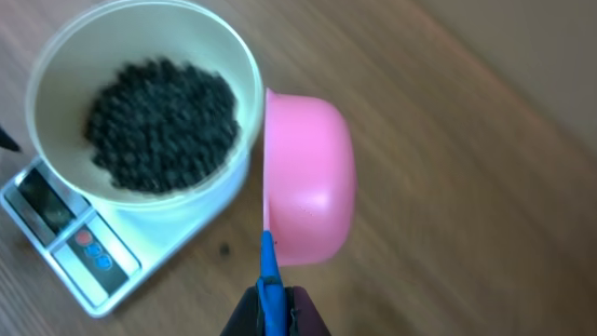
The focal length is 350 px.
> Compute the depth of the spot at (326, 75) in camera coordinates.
Roughly 38.7cm.
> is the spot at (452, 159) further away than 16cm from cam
yes
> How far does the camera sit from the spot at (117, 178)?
Maybe 28.2cm.
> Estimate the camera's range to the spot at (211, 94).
It's 30.8cm away.
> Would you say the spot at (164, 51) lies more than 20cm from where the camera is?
yes
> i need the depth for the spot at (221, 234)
The depth is 33.0cm.
